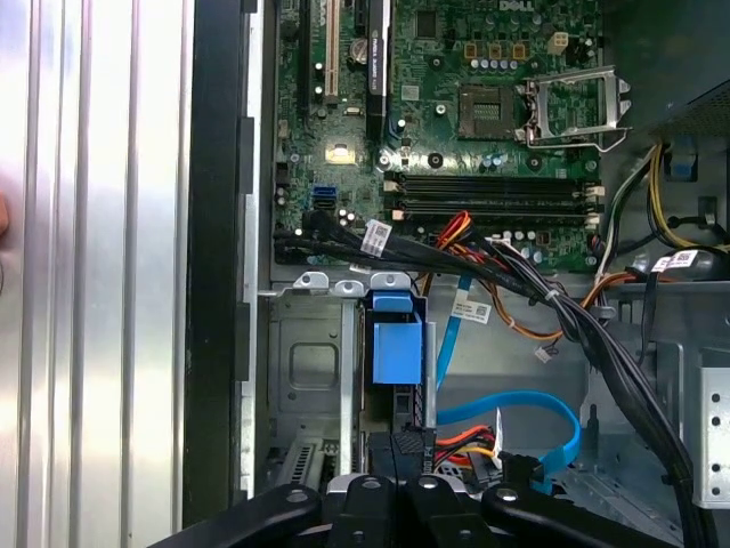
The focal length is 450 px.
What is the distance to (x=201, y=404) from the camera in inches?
6.96

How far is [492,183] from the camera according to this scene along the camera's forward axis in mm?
332

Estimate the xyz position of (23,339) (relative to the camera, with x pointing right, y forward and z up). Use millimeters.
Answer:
(-266, 351, -48)

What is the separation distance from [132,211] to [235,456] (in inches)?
9.78

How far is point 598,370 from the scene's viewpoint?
26.2cm

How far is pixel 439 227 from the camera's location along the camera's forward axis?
1.087 feet

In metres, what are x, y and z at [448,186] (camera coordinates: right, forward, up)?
(0.063, 0.331, 0.067)

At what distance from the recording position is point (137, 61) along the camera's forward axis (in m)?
0.355

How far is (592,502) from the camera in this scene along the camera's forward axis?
0.281 meters

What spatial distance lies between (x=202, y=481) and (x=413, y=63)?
310 millimetres

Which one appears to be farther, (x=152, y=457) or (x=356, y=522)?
(x=152, y=457)

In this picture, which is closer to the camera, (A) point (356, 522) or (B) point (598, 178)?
(A) point (356, 522)

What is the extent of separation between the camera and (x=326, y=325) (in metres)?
0.349

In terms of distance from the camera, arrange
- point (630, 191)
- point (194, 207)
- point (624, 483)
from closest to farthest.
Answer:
point (194, 207) → point (624, 483) → point (630, 191)

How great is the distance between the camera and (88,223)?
0.353 meters

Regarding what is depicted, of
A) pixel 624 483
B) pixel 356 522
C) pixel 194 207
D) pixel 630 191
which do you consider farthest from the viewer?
pixel 630 191

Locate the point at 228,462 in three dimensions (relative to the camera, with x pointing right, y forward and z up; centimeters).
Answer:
(-5.2, 17.7, -7.2)

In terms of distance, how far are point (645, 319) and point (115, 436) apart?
1.256 ft

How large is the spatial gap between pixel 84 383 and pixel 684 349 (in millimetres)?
411

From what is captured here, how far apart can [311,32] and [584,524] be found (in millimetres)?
346

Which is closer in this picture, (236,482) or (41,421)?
(236,482)

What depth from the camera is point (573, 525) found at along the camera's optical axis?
0.097 meters

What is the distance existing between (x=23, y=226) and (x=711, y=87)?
0.473m
